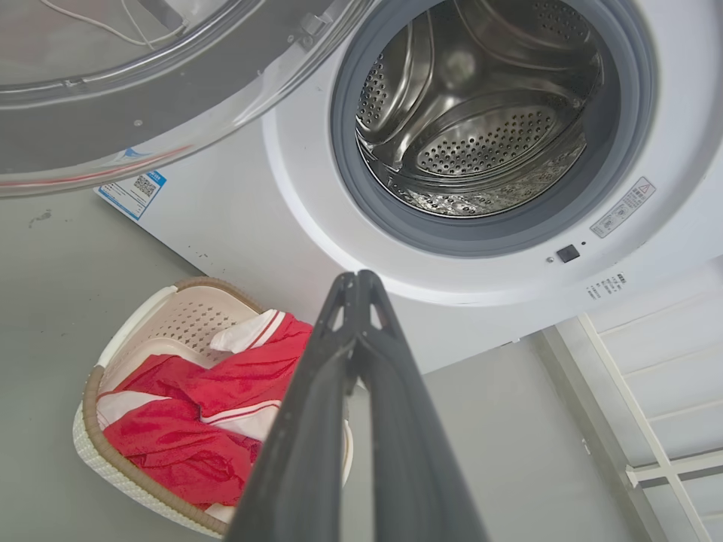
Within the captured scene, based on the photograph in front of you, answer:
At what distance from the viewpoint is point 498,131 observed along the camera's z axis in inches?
29.73

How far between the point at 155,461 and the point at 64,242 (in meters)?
0.337

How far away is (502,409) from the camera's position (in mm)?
1178

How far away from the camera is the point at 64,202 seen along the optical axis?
0.537 m

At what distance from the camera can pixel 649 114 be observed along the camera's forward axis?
366mm

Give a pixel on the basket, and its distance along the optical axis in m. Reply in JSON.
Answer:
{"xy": [90, 391], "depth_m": 0.320}

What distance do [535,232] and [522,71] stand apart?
15.20 inches

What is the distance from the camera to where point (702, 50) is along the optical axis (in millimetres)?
318

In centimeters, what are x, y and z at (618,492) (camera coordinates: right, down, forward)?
(106.6, 92.3, 150.0)

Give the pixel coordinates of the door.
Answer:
(35,150)

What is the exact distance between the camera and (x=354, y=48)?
37.7 centimetres

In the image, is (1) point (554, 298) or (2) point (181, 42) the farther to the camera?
(1) point (554, 298)

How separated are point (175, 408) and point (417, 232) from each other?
0.378 metres

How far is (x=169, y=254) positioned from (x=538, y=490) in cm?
118.9

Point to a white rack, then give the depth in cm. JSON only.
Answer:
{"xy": [674, 421], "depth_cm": 152.6}

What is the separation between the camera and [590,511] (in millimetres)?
1269

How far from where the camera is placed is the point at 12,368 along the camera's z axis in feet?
1.354

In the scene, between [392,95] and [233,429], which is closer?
[233,429]

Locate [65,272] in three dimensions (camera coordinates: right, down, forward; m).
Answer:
(-0.406, 0.002, 0.497)
